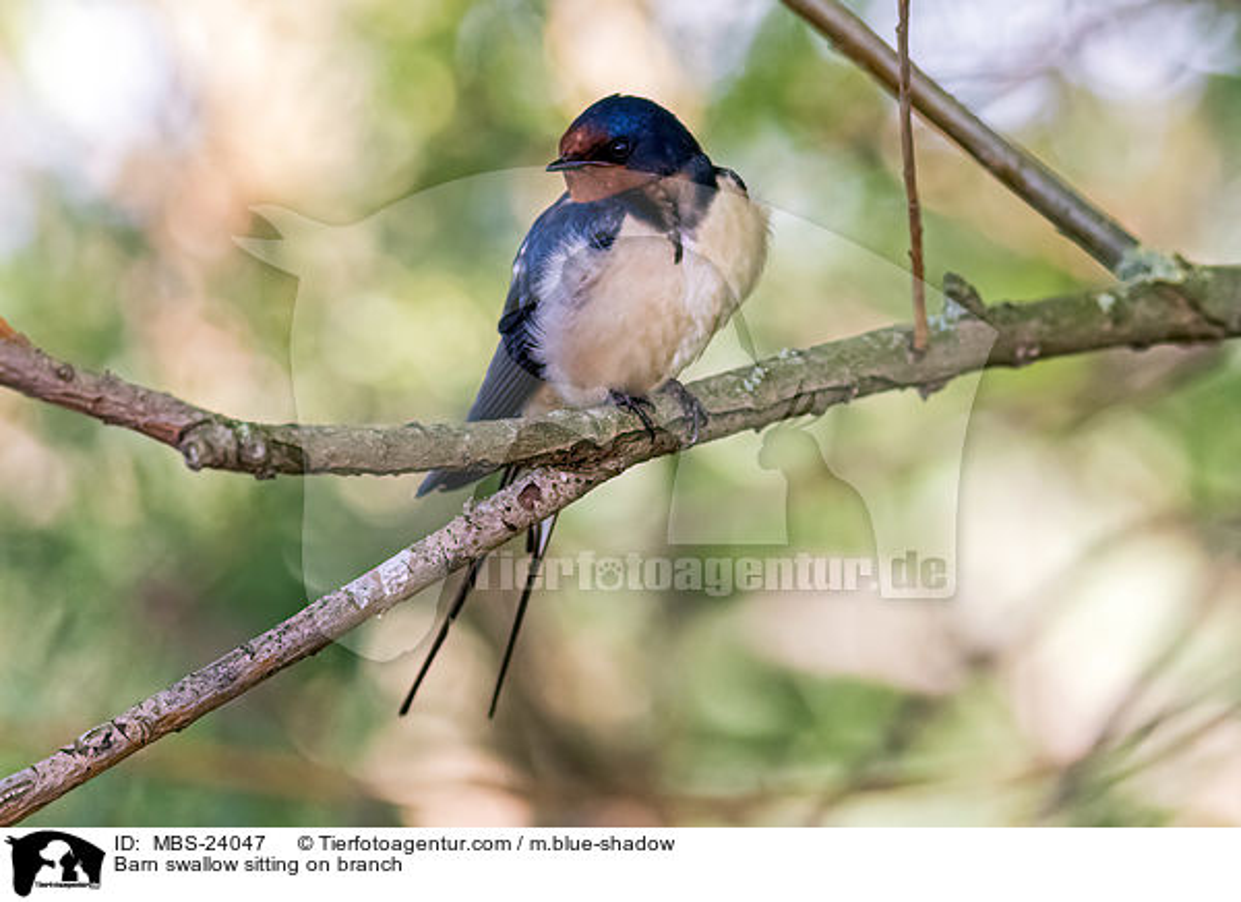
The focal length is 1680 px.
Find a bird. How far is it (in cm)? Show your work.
Position in the image: (611, 292)
Endpoints: (406, 708), (685, 131)
Apparent size = √((685 − 406)² + (708 − 131)²) = 641 px
Physical size ≈ 15.5 cm
Depth = focal length × physical size ÷ apparent size = 1680 × 15.5 ÷ 641 = 40.6 cm
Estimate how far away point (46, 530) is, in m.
0.47
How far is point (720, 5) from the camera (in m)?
0.45
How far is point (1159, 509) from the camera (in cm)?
46.8
